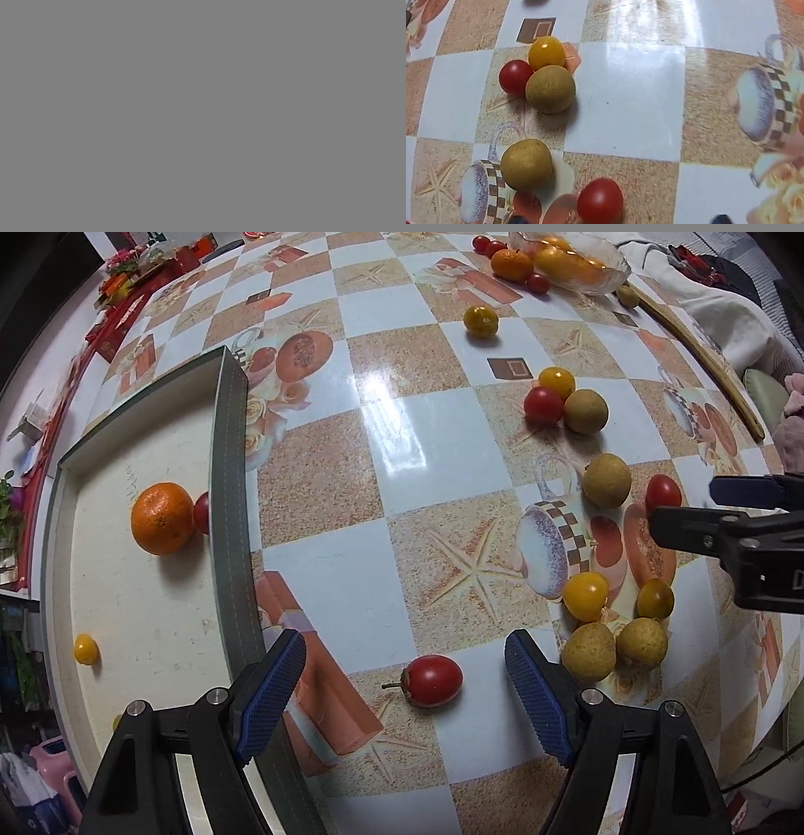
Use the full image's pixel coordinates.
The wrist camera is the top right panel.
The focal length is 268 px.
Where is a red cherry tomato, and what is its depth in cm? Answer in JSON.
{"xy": [599, 201], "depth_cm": 12.1}
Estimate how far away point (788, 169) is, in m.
0.13
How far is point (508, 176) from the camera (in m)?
0.12
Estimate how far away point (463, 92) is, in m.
0.16
